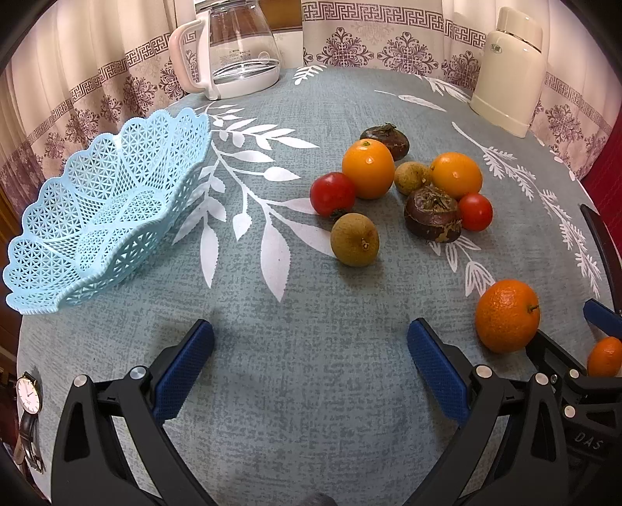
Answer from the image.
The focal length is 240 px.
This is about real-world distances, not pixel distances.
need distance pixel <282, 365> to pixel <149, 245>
It comes to 8.8 centimeters.
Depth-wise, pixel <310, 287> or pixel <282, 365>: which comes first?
Pretty sure it's pixel <282, 365>.
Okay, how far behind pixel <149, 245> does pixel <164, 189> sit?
Approximately 7.6 centimeters.
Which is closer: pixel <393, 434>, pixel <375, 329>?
Pixel <393, 434>.
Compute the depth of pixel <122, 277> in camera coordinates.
I'd say 9.8 centimeters.
